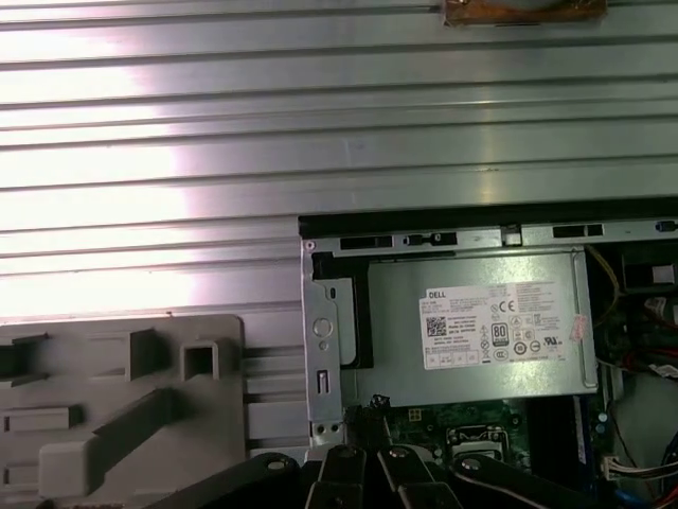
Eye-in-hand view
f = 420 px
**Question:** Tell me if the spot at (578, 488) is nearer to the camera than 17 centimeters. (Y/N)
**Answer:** N

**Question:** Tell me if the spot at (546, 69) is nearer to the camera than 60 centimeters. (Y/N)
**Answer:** Y

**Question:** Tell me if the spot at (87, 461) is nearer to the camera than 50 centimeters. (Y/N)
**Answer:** Y

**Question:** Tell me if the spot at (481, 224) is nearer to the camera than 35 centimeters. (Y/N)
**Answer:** Y

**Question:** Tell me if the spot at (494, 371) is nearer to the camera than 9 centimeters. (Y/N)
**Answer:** N

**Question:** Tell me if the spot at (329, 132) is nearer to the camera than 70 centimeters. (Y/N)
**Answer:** Y

